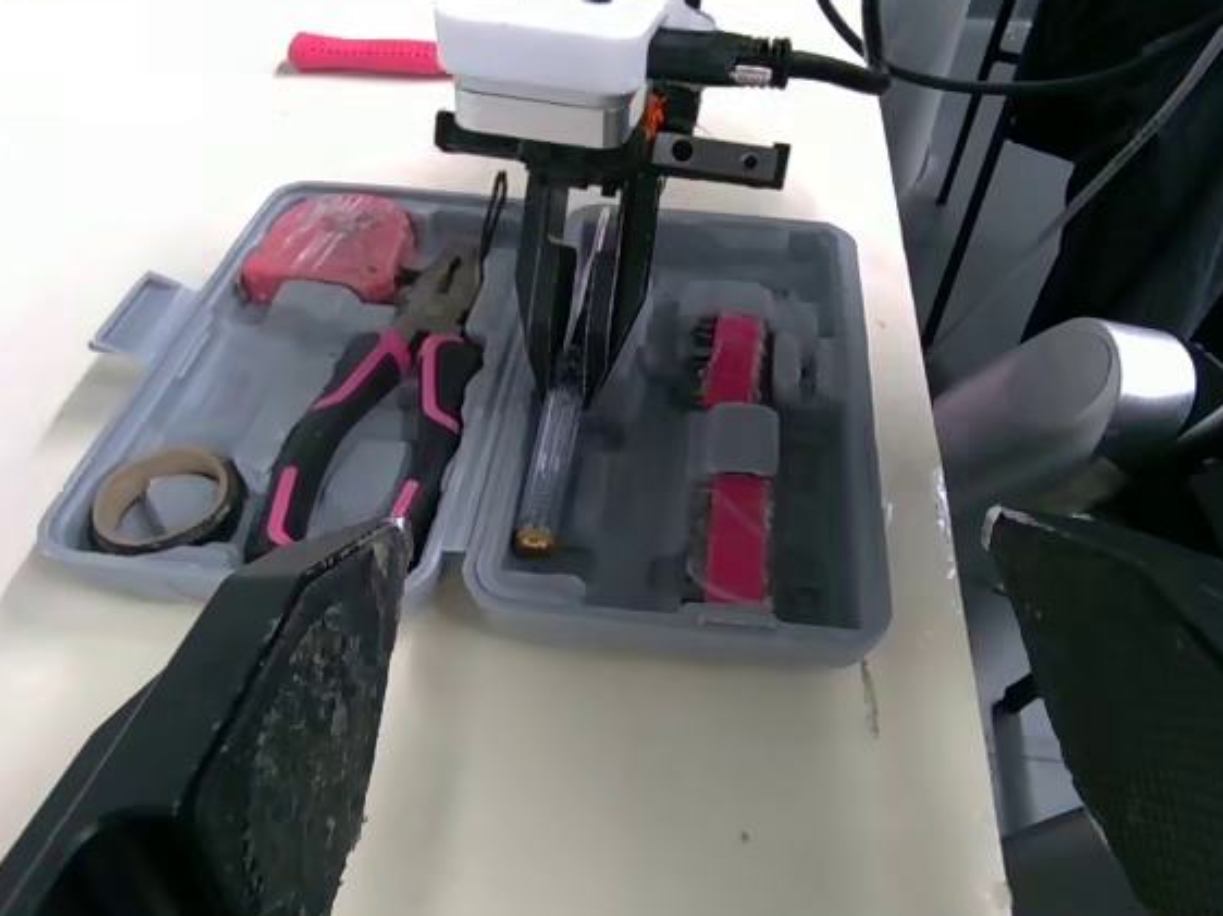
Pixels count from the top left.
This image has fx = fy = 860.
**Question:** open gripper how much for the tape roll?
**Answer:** about 44 mm

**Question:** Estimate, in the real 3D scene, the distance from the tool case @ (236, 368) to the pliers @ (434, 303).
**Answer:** about 71 mm

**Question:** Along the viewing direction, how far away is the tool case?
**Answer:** about 293 mm

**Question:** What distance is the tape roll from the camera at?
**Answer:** about 254 mm

